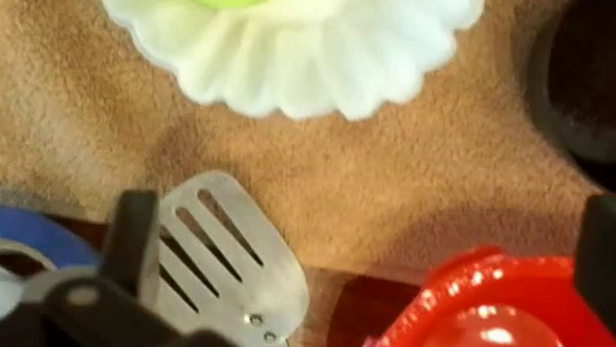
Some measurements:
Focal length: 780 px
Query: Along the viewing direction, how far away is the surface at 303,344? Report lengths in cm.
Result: 35.8 centimeters, roughly.
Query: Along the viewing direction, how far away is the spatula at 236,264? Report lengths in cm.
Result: 33.4 centimeters, roughly.
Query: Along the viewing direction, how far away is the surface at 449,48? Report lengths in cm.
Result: 30.1 centimeters, roughly.
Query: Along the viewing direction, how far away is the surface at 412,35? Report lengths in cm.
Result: 29.9 centimeters, roughly.
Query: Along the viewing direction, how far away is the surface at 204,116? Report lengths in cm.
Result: 33.6 centimeters, roughly.
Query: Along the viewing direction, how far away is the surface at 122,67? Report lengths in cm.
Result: 32.8 centimeters, roughly.
